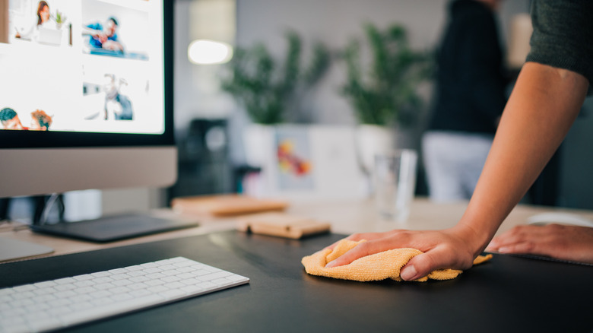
If I drew a straight line from the wooden tray on desk @ (226, 205) to the yellow microfiber cloth @ (372, 264), how long would it be? Report lengths in centimetres. 56.2 centimetres
In this picture, how far from the camera is the wooden desk organizer? Report lengths in centimetres. 99.9 centimetres
Say how far point (162, 17) is from the wooden desk organizer @ (282, 225). Report lengths in centimetres. 44.3 centimetres
Could you estimate how far the wooden tray on desk is from the camera? Report lengths in centimetres. 124.2 centimetres
I'd like to know which is nearer the camera: the yellow microfiber cloth or point (162, 17). the yellow microfiber cloth
For this image, is point (369, 278) less than 40 centimetres away from the camera? no
I'd like the distance from the camera to point (17, 169). Report lengths in centimetres. 85.5 centimetres
